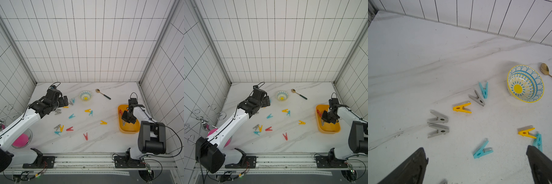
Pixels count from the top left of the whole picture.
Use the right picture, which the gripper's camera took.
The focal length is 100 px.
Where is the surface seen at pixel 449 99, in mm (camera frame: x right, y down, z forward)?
(-30, 22, 330)

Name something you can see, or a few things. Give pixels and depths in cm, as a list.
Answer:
- teal clothespin (482, 150): 27.5 cm

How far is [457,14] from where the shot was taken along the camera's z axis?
0.420m

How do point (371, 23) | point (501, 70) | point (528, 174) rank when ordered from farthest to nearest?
point (371, 23) > point (501, 70) > point (528, 174)

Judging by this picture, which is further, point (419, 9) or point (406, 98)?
point (419, 9)

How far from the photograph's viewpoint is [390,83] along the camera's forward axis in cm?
34.4

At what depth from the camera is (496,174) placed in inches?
10.35

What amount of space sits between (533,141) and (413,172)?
345 millimetres

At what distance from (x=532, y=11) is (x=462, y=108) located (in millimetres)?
420

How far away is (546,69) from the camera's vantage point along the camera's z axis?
1.220 feet

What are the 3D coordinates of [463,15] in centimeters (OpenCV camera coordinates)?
(1.8, -28.7, 41.8)

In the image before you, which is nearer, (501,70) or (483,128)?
(483,128)

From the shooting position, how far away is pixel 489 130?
30.0 cm

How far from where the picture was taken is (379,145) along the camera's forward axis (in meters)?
0.286

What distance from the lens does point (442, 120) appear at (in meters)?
0.300

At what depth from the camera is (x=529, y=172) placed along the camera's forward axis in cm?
26.4

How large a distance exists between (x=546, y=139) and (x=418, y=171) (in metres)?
0.375

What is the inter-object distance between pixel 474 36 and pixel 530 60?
251 mm
